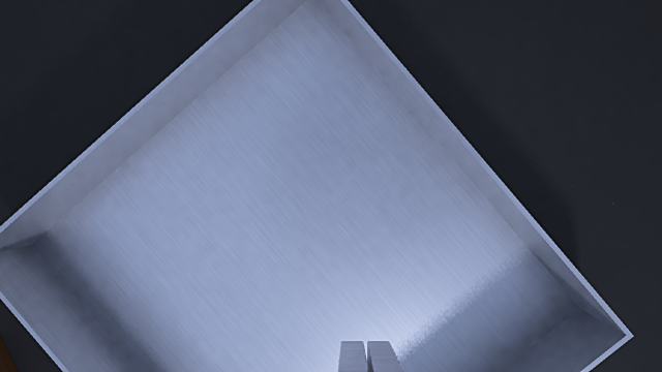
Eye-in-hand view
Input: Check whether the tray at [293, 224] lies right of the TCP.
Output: no
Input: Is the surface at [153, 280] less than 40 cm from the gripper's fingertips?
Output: yes
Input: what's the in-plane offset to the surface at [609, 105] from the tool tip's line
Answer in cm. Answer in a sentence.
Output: Slide 17.7 cm to the right and 10.2 cm up.
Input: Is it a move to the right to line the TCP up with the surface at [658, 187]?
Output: yes
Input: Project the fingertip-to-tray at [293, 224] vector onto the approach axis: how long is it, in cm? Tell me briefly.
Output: 16.0 cm in the pointing direction.
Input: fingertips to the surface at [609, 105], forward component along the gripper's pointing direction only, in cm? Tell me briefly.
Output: Around 15.6 cm forward.
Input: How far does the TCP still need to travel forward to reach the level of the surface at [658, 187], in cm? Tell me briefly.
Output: Around 15.5 cm to go.
